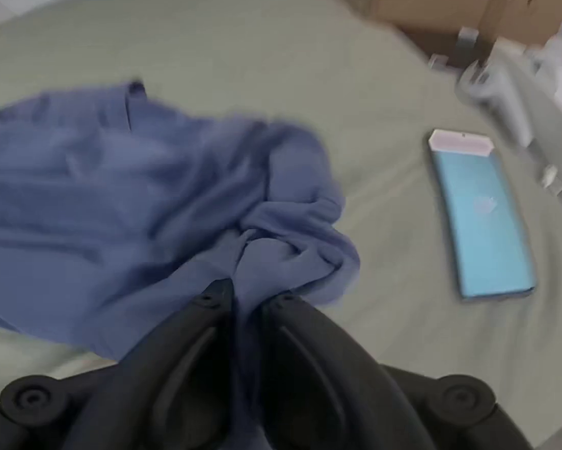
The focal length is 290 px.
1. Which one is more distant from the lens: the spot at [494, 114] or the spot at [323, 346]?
the spot at [494, 114]
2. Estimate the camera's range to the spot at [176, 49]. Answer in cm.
31.1 cm
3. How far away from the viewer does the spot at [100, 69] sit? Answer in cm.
28.8 cm
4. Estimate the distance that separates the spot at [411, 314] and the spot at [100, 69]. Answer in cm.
42.4 cm
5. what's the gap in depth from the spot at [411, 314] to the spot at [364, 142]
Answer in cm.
6.8 cm
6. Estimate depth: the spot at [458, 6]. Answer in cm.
35.7 cm
